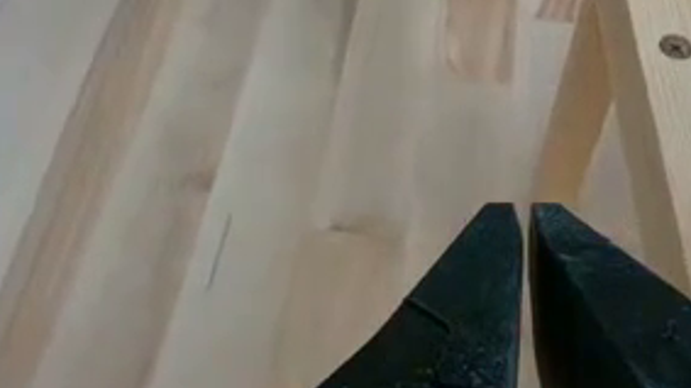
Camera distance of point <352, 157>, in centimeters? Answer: Approximately 38.0 centimeters.
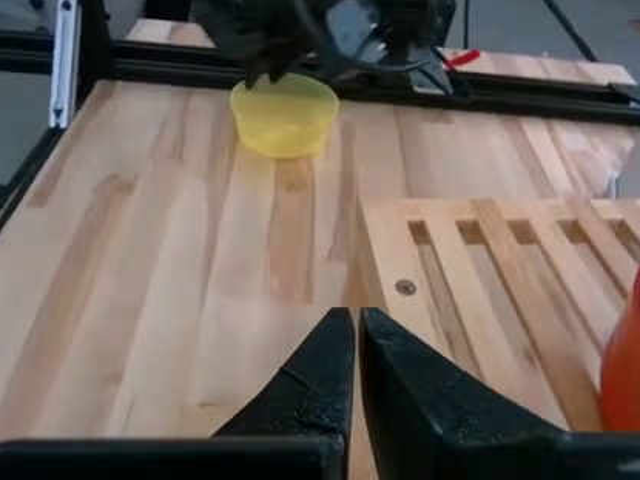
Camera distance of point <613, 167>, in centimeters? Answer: Approximately 60.5 centimeters.
